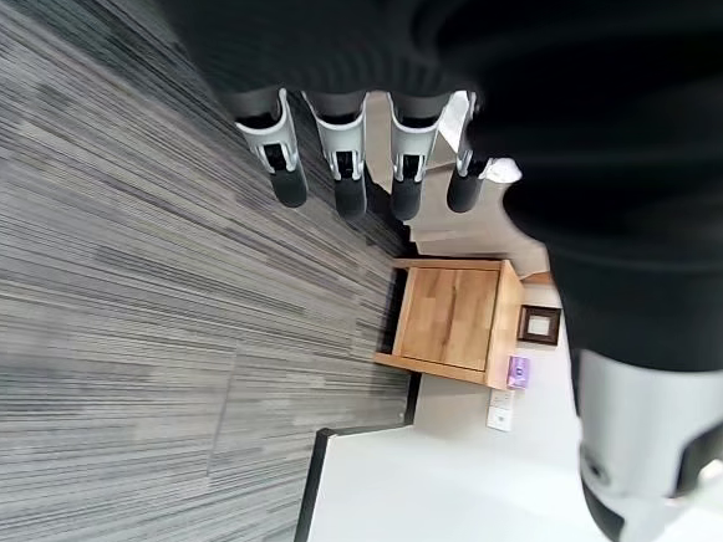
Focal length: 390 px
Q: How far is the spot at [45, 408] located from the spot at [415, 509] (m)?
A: 0.755 m
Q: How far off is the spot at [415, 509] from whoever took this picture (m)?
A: 0.894 m
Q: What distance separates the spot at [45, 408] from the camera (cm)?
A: 57.7 cm
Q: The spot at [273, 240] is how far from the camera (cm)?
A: 89.8 cm
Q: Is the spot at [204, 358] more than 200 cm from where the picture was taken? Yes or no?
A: No
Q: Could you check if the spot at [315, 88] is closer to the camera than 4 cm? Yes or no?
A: No
